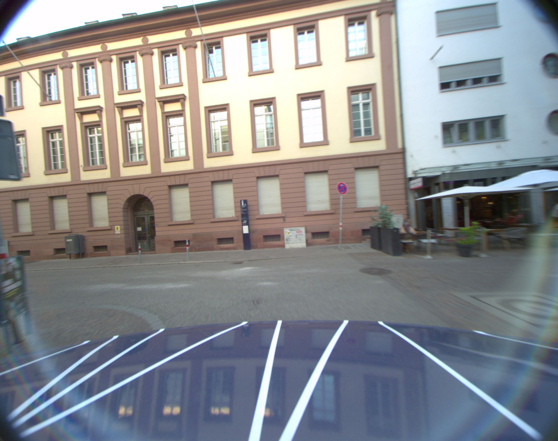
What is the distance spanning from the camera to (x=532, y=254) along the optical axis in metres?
6.79

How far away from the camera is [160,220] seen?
38.7 ft

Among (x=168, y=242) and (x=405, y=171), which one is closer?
(x=405, y=171)

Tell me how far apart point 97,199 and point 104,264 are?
4.78 meters

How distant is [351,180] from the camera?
10.6m

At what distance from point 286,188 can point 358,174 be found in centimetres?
399

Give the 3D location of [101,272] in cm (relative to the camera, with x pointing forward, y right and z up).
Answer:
(900, -821, -226)

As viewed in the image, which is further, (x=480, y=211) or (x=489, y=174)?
(x=480, y=211)

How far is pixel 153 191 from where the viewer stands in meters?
11.8

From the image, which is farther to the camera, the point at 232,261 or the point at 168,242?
the point at 168,242

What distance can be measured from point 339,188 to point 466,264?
5100 millimetres

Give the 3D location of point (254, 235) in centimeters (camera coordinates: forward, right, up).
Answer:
(1111, -147, -69)

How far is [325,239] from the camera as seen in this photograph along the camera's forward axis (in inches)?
430

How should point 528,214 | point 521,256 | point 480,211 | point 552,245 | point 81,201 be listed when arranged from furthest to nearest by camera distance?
1. point 480,211
2. point 81,201
3. point 528,214
4. point 552,245
5. point 521,256

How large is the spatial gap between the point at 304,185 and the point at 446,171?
7267 millimetres

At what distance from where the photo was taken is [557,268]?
17.2 feet

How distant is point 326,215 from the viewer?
1065cm

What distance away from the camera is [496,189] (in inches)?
319

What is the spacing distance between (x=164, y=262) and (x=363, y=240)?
1035 centimetres

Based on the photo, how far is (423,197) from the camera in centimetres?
1130

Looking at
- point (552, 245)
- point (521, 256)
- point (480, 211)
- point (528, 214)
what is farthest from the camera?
point (480, 211)

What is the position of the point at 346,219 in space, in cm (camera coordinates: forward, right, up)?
(1062, 359, 18)

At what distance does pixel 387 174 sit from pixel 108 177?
16311mm
